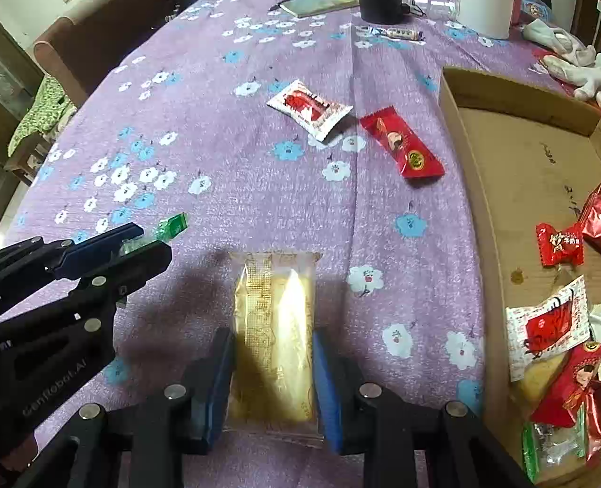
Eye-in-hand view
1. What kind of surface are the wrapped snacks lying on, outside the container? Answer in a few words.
A purple floral tablecloth
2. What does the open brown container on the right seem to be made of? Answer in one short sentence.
It seems to be made of cardboard.
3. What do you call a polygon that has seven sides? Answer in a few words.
A heptagon
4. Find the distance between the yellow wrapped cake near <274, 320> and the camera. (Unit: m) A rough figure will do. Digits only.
0.12
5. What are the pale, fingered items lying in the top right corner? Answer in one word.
Gloves
